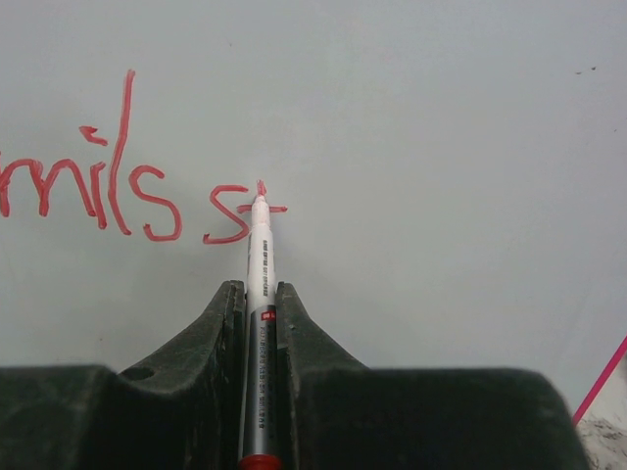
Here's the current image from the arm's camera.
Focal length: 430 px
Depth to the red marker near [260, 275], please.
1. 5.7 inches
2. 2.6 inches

1. 5.7 inches

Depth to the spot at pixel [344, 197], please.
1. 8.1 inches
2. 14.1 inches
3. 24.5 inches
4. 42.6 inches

1. 8.1 inches

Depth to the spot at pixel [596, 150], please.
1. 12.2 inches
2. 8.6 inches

2. 8.6 inches

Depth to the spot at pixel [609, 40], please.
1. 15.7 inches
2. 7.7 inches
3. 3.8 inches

2. 7.7 inches

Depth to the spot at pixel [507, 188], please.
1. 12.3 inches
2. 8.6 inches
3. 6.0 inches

2. 8.6 inches

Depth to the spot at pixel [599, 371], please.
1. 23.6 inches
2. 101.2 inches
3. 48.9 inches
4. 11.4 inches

4. 11.4 inches

